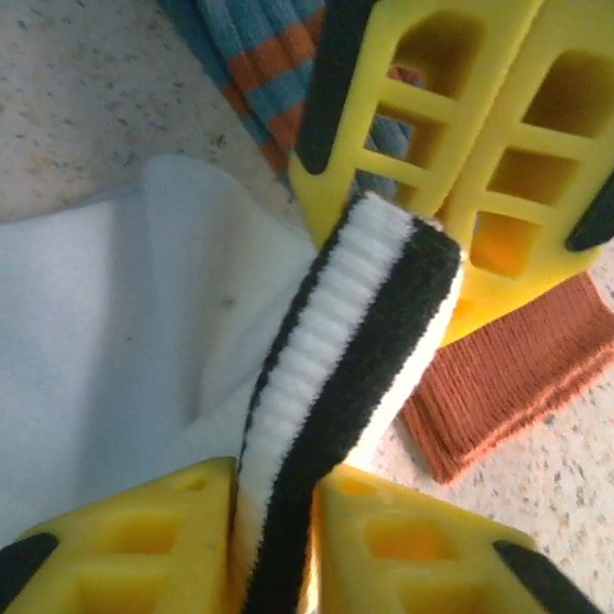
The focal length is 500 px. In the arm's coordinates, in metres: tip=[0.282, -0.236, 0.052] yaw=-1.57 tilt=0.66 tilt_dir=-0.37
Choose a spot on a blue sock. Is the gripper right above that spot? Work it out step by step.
Blue sock: pixel (255, 53)
Where the gripper would land: (272, 489)
Offset right in the image ≈ 0.003 m
Offset up in the image ≈ 0.110 m
Image right, in the arm's axes = (cos(yaw), sin(yaw)) = (cos(-1.57), sin(-1.57)) = (0.001, -1.000)
Image up, in the arm's axes = (-sin(yaw), cos(yaw)) = (1.000, 0.001)
Move = offset right × image right + offset up × image up = 0.003 × (0.001, -1.000) + 0.110 × (1.000, 0.001) = (0.110, -0.003) m
Target = tip + move = (0.282, -0.236) + (0.110, -0.003) = (0.392, -0.239) m
Length of the move = √(0.110² + (-0.003)²) = 0.110 m
Lined up (within 0.02 m)? 0.110 ≥ 0.02, so no
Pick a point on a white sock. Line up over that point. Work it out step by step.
White sock: pixel (37, 385)
Where the gripper would land: (272, 489)
Offset right in the image ≈ -0.049 m
Offset up in the image ≈ 0.018 m
Image right, in the arm's axes = (cos(yaw), sin(yaw)) = (cos(-1.57), sin(-1.57)) = (0.001, -1.000)
Image up, in the arm's axes = (-sin(yaw), cos(yaw)) = (1.000, 0.001)
Move = offset right × image right + offset up × image up = -0.049 × (0.001, -1.000) + 0.018 × (1.000, 0.001) = (0.018, 0.049) m
Target = tip + move = (0.282, -0.236) + (0.018, 0.049) = (0.300, -0.187) m
Length of the move = √(0.018² + 0.049²) = 0.052 m
Already lined up (within 0.02 m)? 0.052 ≥ 0.02, so no
